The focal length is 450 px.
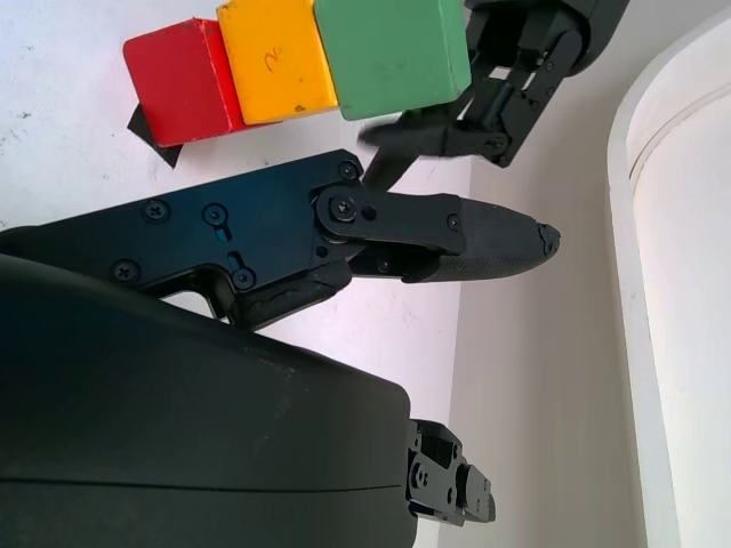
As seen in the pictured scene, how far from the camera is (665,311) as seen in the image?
60.5 cm

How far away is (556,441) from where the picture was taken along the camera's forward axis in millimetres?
585

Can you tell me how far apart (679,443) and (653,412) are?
0.347 feet

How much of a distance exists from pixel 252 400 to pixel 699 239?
737 mm

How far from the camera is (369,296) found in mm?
433

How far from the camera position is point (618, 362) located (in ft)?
1.942

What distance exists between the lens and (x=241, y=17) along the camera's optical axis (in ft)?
0.591

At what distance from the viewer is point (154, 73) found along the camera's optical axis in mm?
201

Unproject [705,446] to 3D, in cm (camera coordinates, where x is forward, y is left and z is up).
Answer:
(52.8, -39.2, -20.4)

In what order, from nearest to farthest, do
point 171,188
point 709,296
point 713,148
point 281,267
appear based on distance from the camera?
point 281,267 < point 171,188 < point 709,296 < point 713,148

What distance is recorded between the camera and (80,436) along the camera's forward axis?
5.0 cm

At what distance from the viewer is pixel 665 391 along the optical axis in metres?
0.567

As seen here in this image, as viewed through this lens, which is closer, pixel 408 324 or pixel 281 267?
pixel 281 267

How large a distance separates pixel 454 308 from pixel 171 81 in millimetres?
559

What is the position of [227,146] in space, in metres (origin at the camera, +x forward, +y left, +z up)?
(0.266, 0.087, 0.077)

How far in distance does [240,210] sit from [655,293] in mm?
679

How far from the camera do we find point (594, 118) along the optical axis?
2.580ft

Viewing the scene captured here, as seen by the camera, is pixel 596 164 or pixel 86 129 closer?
pixel 86 129

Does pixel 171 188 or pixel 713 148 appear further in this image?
pixel 713 148

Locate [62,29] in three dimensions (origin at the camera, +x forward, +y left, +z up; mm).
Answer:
(181, 127, 100)

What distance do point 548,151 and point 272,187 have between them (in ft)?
2.650

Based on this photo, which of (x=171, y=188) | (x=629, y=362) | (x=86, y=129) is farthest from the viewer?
(x=629, y=362)

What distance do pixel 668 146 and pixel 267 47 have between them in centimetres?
73.0
